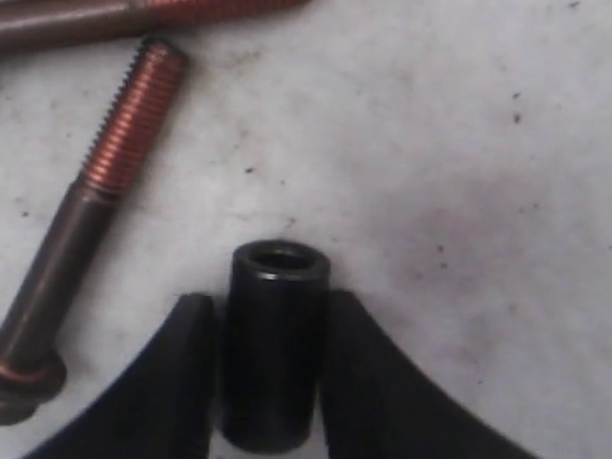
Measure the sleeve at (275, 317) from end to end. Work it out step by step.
Physical size ≈ 3.6 cm
Opposite edges: (263, 452), (282, 241)
Apparent size = √((282 - 263)² + (452 - 241)²) = 212 px
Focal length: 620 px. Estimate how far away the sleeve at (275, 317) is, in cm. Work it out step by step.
Distance = focal length · physical size / apparent size = 620 · 3.6 / 212 = 10.5 cm
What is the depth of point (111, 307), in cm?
12.0
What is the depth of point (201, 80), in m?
0.109
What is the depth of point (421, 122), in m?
0.108
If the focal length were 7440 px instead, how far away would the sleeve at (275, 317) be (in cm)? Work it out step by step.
Distance = focal length · physical size / apparent size = 7440 · 3.6 / 212 = 126.3 cm
